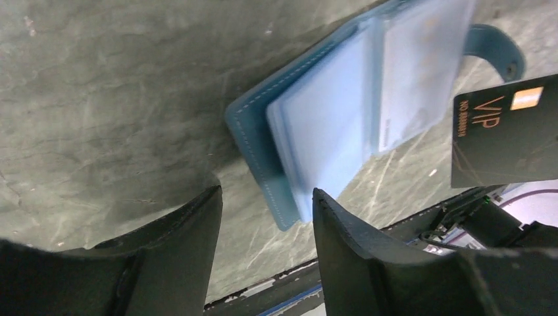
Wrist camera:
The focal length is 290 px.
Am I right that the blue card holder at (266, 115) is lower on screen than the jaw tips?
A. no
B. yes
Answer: A
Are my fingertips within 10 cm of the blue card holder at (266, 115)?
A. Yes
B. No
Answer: A
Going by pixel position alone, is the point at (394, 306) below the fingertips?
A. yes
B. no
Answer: A
